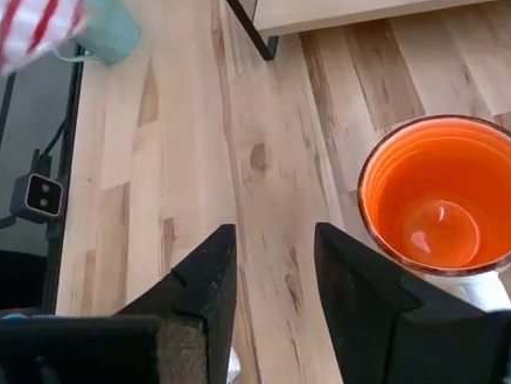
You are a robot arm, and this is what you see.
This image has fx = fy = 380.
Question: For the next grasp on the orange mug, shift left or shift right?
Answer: I'd say right.

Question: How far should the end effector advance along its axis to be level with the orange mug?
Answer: 13.6 cm ahead.

